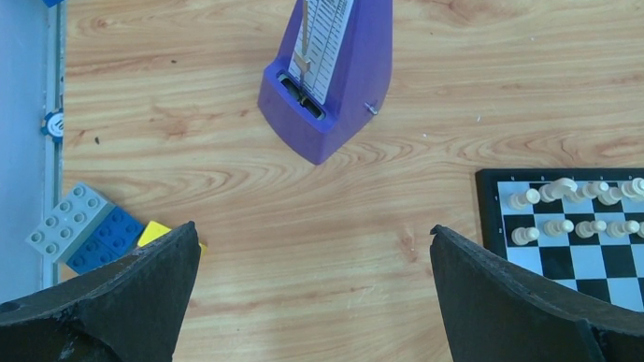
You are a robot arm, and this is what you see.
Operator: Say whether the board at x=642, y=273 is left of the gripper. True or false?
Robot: False.
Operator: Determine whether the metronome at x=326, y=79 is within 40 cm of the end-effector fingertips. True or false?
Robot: True.
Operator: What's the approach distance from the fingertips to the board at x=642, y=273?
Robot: 10 cm.
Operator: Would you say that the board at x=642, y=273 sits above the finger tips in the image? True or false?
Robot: False.
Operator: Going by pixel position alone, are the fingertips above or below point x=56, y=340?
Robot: Above.
